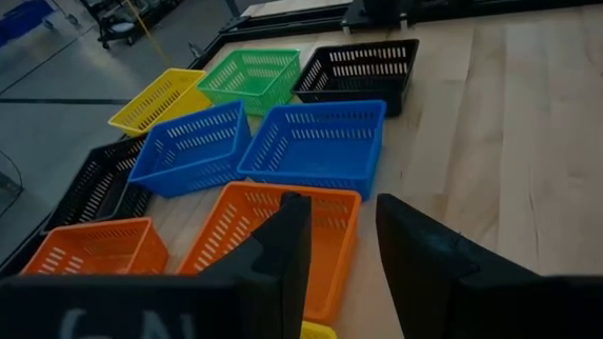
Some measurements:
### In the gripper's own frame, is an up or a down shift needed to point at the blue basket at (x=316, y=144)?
down

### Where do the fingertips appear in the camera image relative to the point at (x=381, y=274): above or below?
above

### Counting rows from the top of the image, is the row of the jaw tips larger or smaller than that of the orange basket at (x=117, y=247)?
smaller

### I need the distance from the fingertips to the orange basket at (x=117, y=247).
approx. 405 millimeters

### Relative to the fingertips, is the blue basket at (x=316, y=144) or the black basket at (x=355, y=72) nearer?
the blue basket

